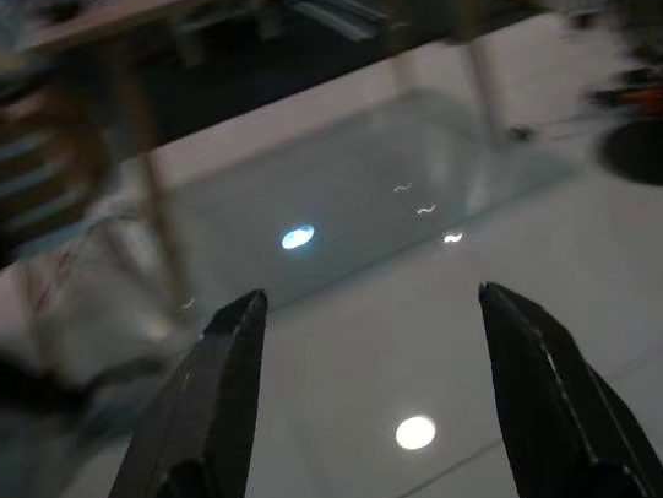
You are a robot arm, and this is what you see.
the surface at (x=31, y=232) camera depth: 98 cm
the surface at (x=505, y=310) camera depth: 10 cm
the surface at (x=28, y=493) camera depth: 104 cm
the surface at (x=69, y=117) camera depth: 104 cm
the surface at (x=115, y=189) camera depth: 106 cm
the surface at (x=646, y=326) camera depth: 99 cm
